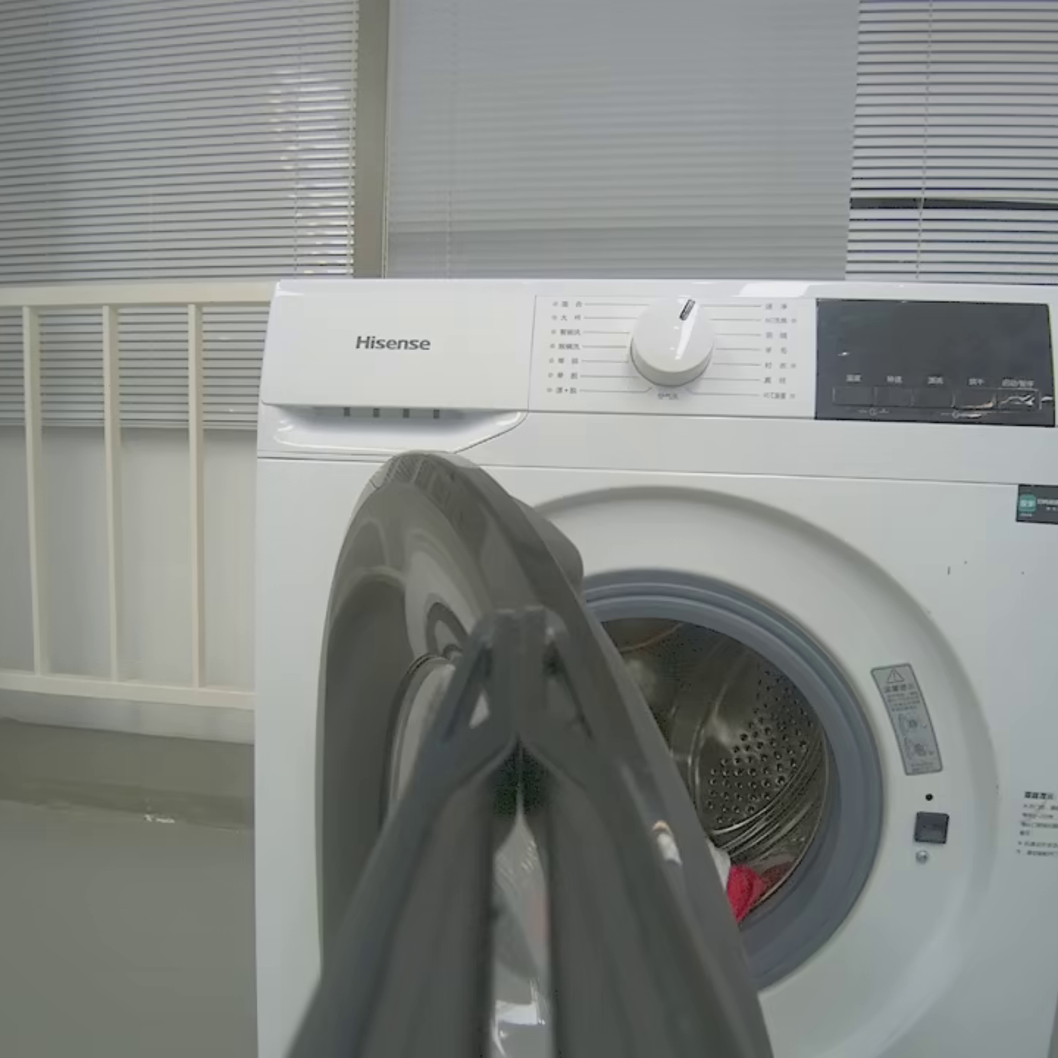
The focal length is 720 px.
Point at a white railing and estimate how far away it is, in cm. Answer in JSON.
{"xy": [172, 296], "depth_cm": 130.8}
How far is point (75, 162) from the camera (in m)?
1.368
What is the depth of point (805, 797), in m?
0.568
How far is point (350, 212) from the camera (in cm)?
132.1
